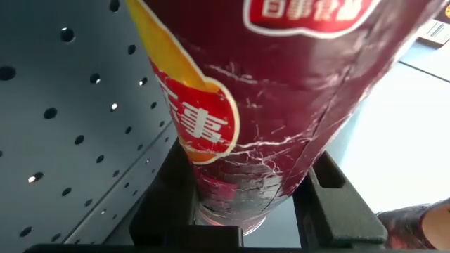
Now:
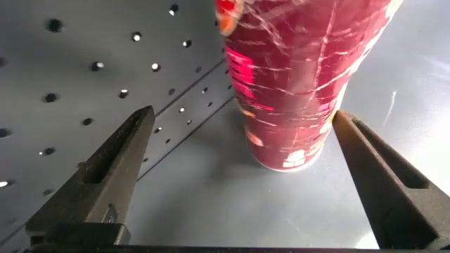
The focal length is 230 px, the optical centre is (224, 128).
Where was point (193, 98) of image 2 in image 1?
[155, 149]
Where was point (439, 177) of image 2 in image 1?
[354, 177]
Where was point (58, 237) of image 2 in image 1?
on the gripper
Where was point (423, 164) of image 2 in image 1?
[343, 169]
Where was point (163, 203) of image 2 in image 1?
out of view
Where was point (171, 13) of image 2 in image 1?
[141, 85]
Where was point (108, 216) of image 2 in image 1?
on the gripper
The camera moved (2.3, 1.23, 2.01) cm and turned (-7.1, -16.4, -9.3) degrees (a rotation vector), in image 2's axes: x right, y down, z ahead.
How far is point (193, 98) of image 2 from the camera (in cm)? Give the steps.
In image 1: (155, 149)
Lens distortion: small
Corrected for the turn = (155, 149) rotated by (7.1, 16.4, 9.3) degrees = (223, 114)
Parallax in x = 223 - 193 = 30 px
Pixels from centre = 223 - 224 = -1 px
Depth = (focal length × move right - pixels from centre × move ahead) / parallax = (230 × 2.3 - (-1) × 2.01) / 30 = (529 - (-2.01)) / 30 = 531.01 / 30 = 17.7 cm
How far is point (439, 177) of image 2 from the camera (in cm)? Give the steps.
In image 1: (354, 177)
Lens distortion: small
Corrected for the turn = (354, 177) rotated by (7.1, 16.4, 9.3) degrees = (444, 186)
Parallax in y = 186 - 177 = 9 px, too small to triangulate
Estimated depth ≈ 18.0 cm
